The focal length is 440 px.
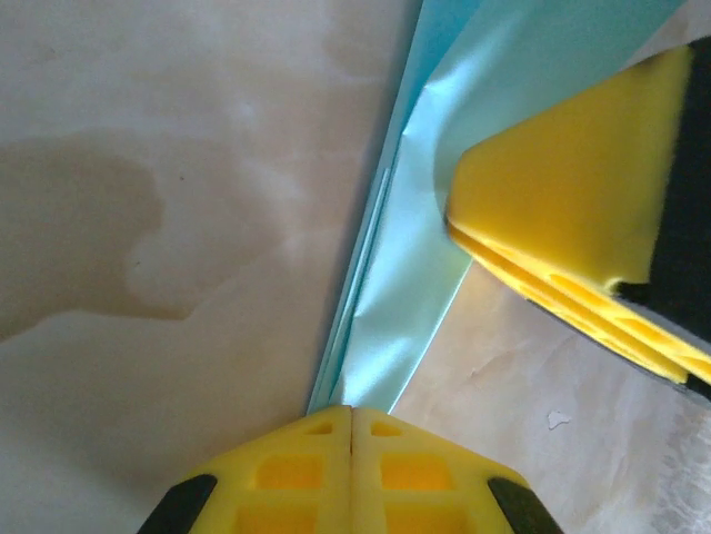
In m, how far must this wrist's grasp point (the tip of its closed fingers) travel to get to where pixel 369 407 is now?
0.006

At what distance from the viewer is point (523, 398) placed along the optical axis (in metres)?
0.138

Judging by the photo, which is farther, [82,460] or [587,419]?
[587,419]

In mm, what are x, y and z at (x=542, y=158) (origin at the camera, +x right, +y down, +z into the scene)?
(31, -18, 70)

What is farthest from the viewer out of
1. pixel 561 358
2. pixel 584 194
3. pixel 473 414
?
pixel 561 358

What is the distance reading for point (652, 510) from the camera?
232mm

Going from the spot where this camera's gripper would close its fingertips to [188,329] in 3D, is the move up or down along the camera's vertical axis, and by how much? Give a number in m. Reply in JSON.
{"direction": "up", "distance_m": 0.024}

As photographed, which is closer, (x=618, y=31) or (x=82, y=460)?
(x=82, y=460)

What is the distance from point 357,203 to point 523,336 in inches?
2.97

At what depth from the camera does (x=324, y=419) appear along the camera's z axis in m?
0.084

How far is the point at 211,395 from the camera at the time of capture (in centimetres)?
7.7

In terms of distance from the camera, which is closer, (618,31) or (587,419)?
(618,31)

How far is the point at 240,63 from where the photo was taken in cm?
7.1

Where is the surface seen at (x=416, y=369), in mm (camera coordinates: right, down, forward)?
(16, 24, 106)

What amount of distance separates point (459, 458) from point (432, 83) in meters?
0.074

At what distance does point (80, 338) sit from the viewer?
6.3 centimetres

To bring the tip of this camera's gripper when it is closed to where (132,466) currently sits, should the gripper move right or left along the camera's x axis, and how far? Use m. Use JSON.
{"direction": "left", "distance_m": 0.036}

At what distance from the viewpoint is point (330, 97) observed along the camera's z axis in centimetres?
8.2

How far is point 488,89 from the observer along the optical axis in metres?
0.103

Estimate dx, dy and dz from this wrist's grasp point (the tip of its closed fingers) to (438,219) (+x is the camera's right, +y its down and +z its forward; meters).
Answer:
(0.020, -0.046, 0.006)

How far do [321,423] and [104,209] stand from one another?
52 millimetres

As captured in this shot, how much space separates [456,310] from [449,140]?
0.042m

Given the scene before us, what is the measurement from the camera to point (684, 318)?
5.5 cm

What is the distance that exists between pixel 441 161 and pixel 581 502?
16.0 cm

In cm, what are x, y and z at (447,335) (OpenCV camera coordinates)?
(2.5, 1.6, 11.1)

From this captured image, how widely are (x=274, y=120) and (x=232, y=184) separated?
1.4 cm

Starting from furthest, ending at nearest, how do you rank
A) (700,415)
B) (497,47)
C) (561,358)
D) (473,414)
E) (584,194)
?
(700,415) > (561,358) > (473,414) > (497,47) > (584,194)
